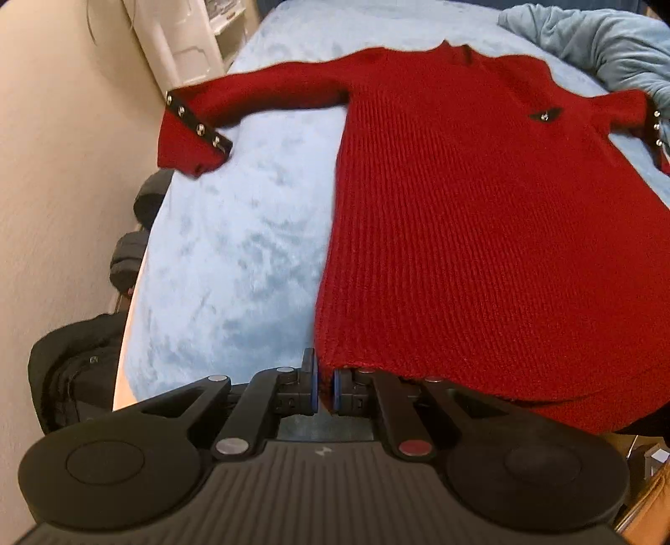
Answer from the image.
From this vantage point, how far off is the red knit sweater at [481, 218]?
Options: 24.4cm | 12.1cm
24.4cm
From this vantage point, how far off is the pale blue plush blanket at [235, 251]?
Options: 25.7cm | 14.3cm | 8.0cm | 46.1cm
25.7cm
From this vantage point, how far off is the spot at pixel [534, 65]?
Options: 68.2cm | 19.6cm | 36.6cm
36.6cm
